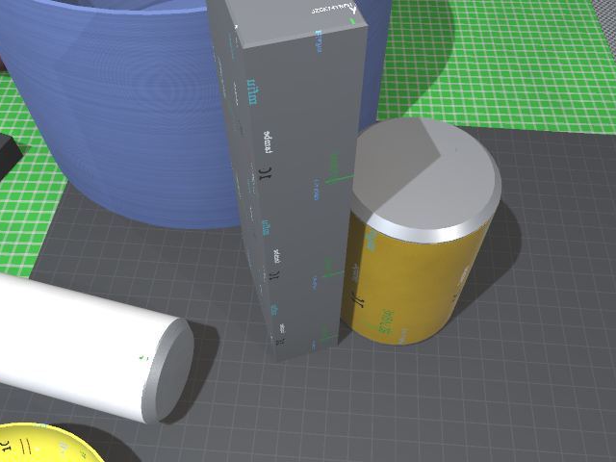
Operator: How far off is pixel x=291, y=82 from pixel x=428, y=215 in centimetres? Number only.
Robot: 10
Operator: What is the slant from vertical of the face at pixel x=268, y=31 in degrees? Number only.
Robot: 90
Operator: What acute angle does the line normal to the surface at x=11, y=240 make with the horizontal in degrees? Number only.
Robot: 90
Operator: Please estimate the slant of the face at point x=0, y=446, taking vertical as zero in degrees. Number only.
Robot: 30
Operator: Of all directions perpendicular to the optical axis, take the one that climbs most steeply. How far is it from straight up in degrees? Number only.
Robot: 55
